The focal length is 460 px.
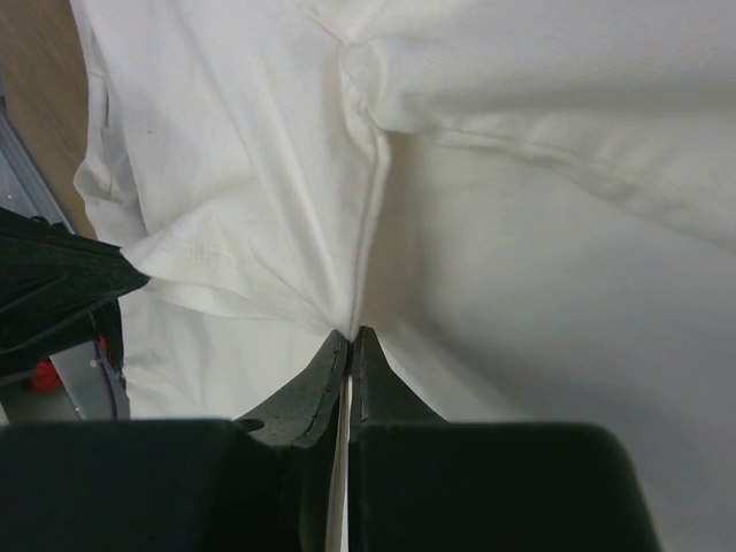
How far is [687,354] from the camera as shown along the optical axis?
0.313 feet

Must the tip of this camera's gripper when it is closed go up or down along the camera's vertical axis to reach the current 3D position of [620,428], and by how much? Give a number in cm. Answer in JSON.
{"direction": "down", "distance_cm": 1.8}

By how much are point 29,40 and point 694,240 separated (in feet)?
1.514

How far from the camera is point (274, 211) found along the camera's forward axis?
161mm

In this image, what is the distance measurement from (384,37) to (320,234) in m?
0.061

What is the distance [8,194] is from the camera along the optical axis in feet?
1.972

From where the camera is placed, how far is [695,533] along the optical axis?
4.21 inches

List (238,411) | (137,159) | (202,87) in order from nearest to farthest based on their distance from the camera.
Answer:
(202,87), (137,159), (238,411)

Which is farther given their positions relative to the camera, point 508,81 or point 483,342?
point 483,342

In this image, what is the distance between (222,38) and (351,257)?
0.097 meters

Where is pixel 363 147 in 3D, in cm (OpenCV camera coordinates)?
(-0.2, -3.9, 13.5)

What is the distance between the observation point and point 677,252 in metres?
0.091

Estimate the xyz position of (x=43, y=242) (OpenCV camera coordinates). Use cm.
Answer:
(-15.8, -1.8, 21.7)

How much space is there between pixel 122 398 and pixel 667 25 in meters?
0.574

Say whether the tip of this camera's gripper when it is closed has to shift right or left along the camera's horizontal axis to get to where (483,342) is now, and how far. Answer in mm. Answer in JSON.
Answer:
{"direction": "right", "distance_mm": 38}

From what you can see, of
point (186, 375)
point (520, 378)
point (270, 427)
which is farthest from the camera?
point (186, 375)

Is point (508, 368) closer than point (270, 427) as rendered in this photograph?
No

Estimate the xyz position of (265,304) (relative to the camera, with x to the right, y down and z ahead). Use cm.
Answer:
(-4.4, 1.0, 19.2)

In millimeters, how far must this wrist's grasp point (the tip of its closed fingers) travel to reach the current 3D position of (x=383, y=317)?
16

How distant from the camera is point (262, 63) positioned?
153mm

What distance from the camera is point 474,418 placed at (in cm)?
14.6

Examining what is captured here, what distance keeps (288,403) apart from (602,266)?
0.075m

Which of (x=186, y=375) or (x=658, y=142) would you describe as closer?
(x=658, y=142)

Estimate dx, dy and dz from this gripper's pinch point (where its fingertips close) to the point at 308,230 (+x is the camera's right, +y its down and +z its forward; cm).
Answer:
(-1.5, -3.5, 0.3)

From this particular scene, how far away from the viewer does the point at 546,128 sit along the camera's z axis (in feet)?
0.326

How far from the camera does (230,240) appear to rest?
189 mm

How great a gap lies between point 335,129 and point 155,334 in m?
0.277
